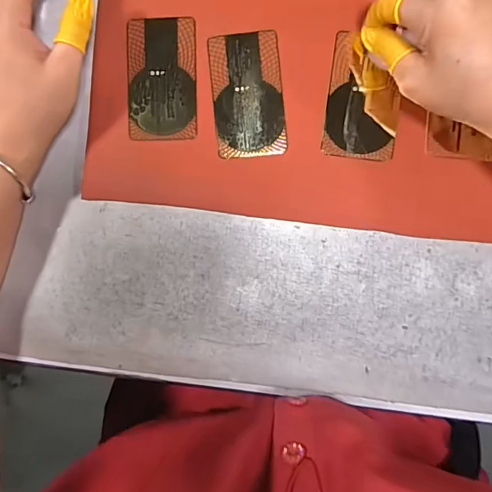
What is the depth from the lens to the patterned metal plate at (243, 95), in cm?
29.4
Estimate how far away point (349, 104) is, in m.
0.287
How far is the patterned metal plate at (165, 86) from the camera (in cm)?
29.8
